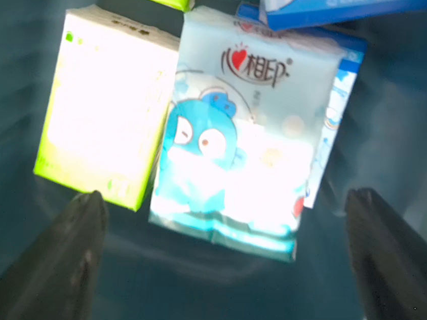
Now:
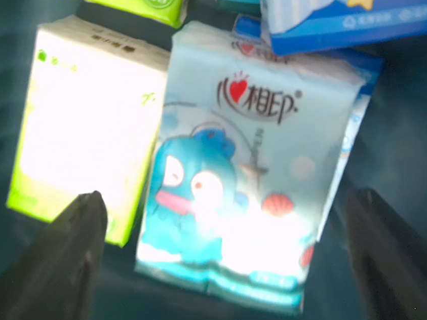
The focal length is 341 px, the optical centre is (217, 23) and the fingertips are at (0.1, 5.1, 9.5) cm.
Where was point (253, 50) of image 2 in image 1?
[252, 28]
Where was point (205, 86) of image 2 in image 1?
[211, 55]
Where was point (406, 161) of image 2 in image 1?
[386, 129]
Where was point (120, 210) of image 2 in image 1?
[134, 175]
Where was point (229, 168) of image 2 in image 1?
[231, 126]
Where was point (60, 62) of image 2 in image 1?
[84, 42]
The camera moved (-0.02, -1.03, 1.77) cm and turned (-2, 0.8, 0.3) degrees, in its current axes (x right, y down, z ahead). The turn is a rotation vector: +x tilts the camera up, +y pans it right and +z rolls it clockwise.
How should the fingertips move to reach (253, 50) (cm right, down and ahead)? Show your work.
In image 1: (252, 28)
Lens distortion: small
Without the rotation = (252, 28) rotated by (2, -0.8, -0.3) degrees = (247, 16)
Parallax in y = 16 - 50 = -34 px
Pixels from centre = 16 - 23 = -7 px
Depth = (focal length * move down - pixels from centre * move ahead) / parallax = (341 * (-1.03) - (-7) * 1.77) / (-34) = (-351.23 - (-12.39)) / (-34) = -338.84 / (-34) = 10.0 cm
Right of the camera = (x - centre x) * depth / focal length = (253 - 217) * 10.0 / 341 = 1.1 cm
Down from the camera = (y - centre y) * depth / focal length = (50 - 23) * 10.0 / 341 = 0.8 cm
From the fingertips = (right, down, depth) - fingertips = (1.1, 0.8, 10.0) - (0.1, 5.1, 9.5) = (1.0, -4.3, 0.5) cm
Between the fingers? no
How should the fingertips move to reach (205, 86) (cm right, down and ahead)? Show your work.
In image 1: (211, 55)
Lens distortion: small
Without the rotation = (211, 55) rotated by (2, -0.8, -0.3) degrees = (206, 43)
Parallax in y = 43 - 86 = -43 px
Pixels from centre = 43 - 23 = 20 px
Depth = (focal length * move down - pixels from centre * move ahead) / parallax = (341 * (-1.03) - 20 * 1.77) / (-43) = (-351.23 - 35.4) / (-43) = -386.63 / (-43) = 9.0 cm
Right of the camera = (x - centre x) * depth / focal length = (205 - 217) * 9.0 / 341 = -0.3 cm
Down from the camera = (y - centre y) * depth / focal length = (86 - 23) * 9.0 / 341 = 1.7 cm
From the fingertips = (right, down, depth) - fingertips = (-0.3, 1.7, 9.0) - (0.1, 5.1, 9.5) = (-0.4, -3.4, -0.5) cm
Between the fingers? no
